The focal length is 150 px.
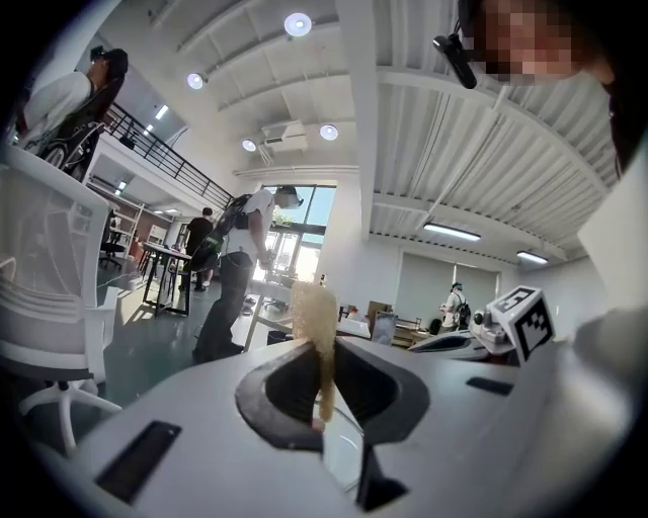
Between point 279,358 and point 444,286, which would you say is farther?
point 444,286

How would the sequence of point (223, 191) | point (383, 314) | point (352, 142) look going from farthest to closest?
point (223, 191) → point (352, 142) → point (383, 314)

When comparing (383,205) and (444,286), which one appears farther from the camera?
(444,286)

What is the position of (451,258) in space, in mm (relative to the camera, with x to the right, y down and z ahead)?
(3626, 2, 3649)

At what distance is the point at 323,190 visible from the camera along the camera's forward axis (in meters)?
5.179

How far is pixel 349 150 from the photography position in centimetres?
434.6

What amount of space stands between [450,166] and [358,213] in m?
3.053

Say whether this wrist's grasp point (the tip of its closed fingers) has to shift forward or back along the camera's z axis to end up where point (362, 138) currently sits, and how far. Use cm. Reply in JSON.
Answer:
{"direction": "forward", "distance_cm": 125.2}

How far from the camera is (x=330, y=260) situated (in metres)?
4.359

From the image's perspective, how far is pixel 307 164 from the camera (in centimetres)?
481.1

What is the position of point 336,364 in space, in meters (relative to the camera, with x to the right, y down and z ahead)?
(0.008, 0.077, 0.096)

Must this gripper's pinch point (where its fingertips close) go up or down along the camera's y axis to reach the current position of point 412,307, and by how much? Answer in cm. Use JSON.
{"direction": "down", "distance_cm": 126.4}

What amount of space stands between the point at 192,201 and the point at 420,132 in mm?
6461

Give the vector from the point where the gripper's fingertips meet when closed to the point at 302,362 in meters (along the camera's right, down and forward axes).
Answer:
(-0.022, 0.009, -0.031)

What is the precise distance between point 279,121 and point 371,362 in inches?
235.06

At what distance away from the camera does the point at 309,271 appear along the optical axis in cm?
468.6

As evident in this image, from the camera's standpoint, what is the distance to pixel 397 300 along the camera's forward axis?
3.785 metres

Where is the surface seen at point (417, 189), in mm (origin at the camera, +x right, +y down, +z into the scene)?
(1535, -1150, 2173)

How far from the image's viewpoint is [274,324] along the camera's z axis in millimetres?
1151

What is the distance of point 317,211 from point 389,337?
4.312 meters

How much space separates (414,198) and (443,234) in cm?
158.8

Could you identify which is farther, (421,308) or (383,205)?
(421,308)

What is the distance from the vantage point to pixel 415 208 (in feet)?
7.705

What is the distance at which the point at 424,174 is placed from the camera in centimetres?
182.2

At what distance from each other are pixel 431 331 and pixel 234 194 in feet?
28.144

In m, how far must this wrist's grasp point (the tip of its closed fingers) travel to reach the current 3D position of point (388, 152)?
2.300

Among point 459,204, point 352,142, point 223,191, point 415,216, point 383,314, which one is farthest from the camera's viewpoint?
point 223,191
